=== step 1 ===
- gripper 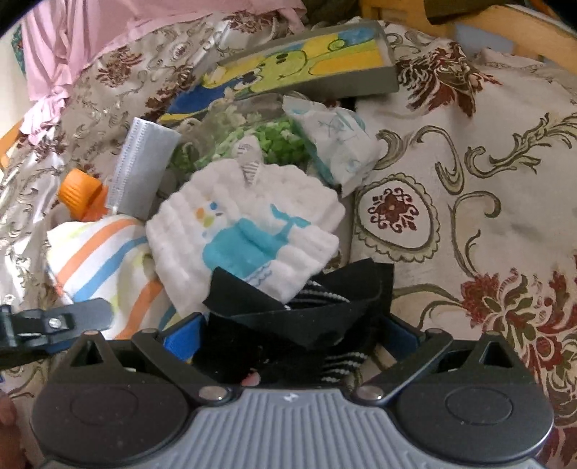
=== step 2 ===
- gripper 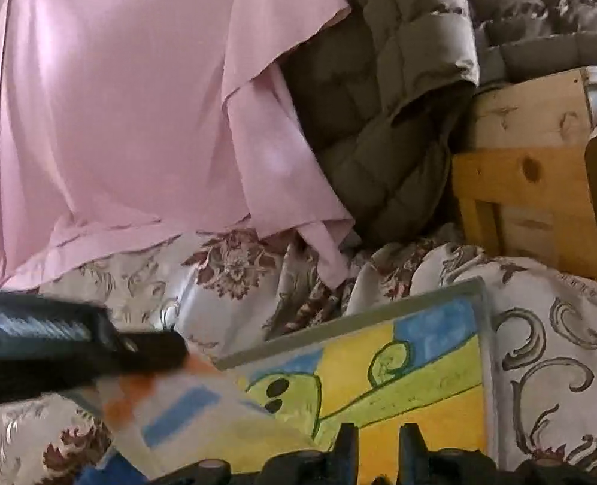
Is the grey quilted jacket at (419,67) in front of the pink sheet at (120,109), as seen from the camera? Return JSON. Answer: {"result": true}
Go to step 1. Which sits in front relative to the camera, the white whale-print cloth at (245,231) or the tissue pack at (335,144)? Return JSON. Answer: {"result": "white whale-print cloth"}
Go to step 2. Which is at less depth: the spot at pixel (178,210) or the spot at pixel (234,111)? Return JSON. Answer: {"result": "spot at pixel (234,111)"}
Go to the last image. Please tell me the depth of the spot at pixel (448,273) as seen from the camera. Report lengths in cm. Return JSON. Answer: {"result_cm": 36.4}
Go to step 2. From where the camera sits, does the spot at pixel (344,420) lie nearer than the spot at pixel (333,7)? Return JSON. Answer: {"result": true}
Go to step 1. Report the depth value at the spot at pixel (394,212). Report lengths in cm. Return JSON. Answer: {"result_cm": 17.9}
